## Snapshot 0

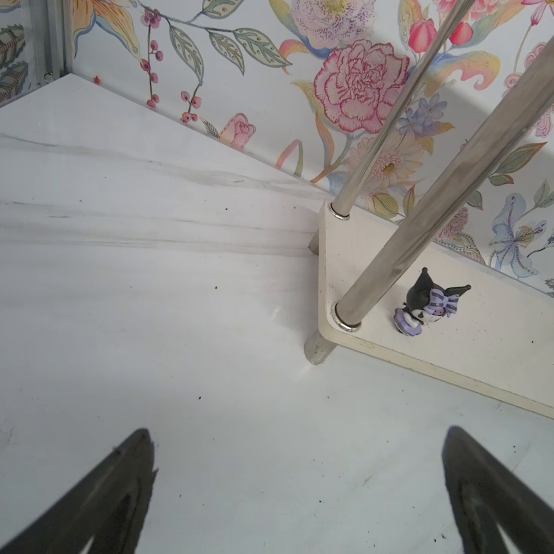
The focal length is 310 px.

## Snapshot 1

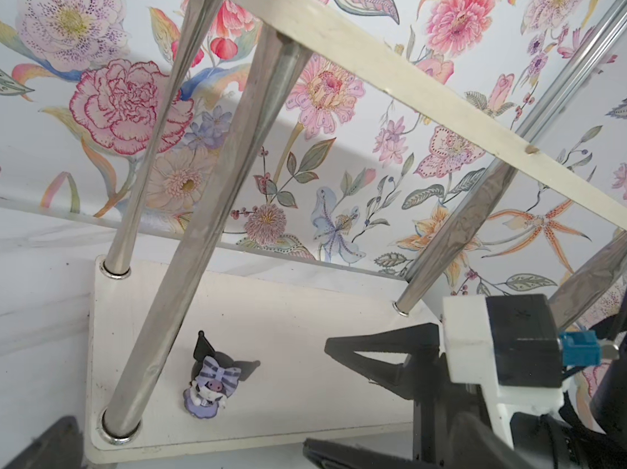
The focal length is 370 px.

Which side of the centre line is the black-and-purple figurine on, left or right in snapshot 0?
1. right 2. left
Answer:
1
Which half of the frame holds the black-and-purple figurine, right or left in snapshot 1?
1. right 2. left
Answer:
2
